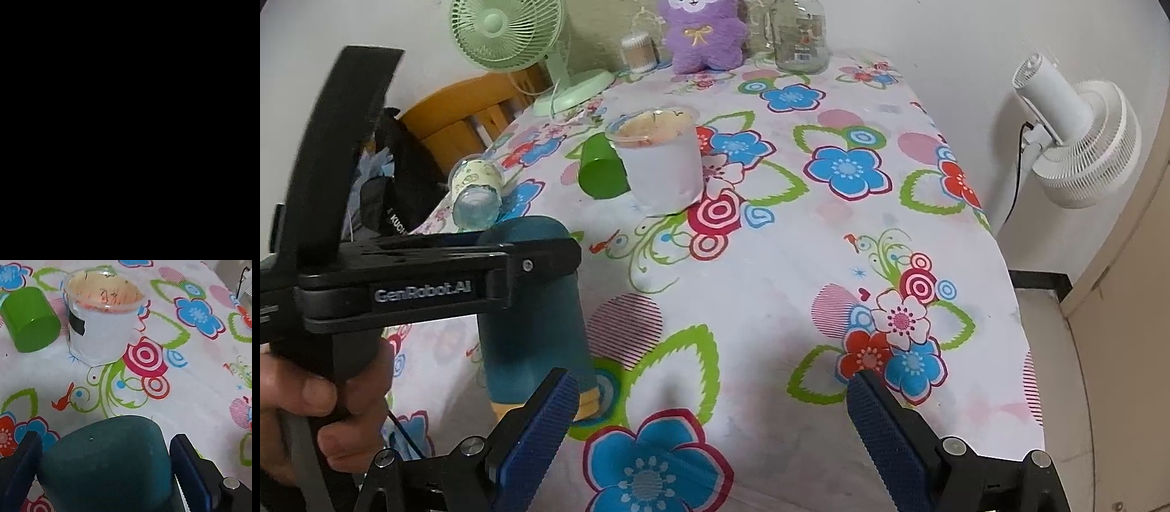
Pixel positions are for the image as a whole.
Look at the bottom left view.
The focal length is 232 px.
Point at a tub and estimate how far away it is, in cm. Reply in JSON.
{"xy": [102, 327], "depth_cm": 19.2}
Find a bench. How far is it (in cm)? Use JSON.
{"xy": [197, 382], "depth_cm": 23.9}
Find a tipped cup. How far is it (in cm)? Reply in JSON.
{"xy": [31, 322], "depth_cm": 19.7}
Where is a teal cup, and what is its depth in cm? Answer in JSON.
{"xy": [114, 503], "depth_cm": 8.6}
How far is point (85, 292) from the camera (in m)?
0.219
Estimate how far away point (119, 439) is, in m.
0.097
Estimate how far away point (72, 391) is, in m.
0.214
